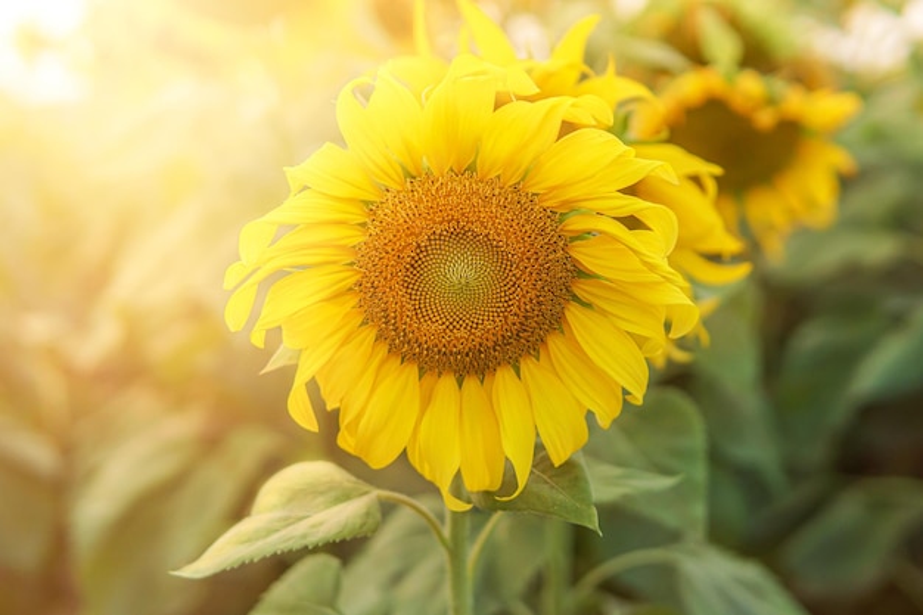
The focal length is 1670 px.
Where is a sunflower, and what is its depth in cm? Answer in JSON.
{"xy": [465, 276], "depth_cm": 65.9}
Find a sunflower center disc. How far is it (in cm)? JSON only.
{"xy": [463, 273], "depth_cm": 65.9}
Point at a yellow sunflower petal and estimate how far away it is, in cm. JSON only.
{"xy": [515, 424], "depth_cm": 64.0}
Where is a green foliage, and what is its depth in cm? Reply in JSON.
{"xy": [294, 518], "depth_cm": 64.6}
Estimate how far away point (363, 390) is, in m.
0.652
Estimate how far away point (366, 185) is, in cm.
63.9
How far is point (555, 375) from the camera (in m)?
0.652
